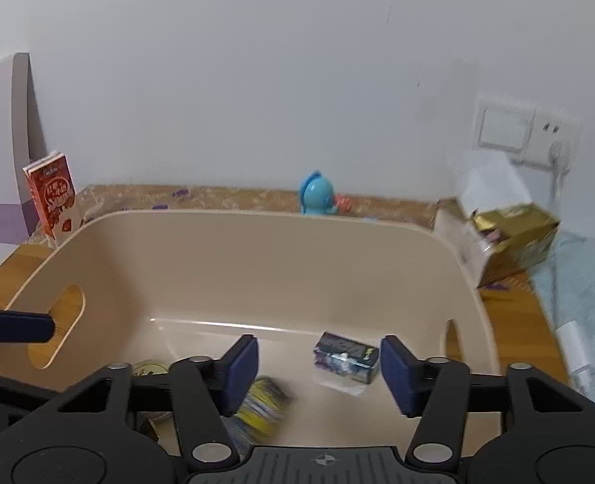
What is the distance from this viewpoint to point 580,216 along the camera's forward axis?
49.4 cm

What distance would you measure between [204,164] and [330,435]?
466 mm

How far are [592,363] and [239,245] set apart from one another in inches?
16.13

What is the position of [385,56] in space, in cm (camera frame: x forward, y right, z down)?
(44.6, 11.2, -24.7)

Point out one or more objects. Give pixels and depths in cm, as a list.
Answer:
- gold box (514, 236): 35.6 cm
- small dark box (346, 356): 28.1 cm
- red carton (53, 194): 41.5 cm
- beige plastic bin (208, 246): 30.0 cm

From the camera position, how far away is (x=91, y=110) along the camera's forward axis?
56.7 cm

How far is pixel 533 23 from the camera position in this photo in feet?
1.201

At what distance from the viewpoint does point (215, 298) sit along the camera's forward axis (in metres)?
0.330

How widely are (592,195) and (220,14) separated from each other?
0.634 m

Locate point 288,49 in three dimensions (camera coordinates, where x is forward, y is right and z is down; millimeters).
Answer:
(467, -16, -262)

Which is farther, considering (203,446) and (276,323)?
(276,323)

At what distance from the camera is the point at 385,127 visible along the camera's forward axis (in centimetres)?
50.0

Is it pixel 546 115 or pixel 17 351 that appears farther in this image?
pixel 546 115

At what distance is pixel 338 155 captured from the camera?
0.537 metres

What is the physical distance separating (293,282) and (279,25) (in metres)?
0.357

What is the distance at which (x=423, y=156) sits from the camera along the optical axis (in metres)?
0.511

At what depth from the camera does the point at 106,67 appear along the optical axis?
51.8 cm

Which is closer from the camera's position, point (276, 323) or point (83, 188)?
point (276, 323)
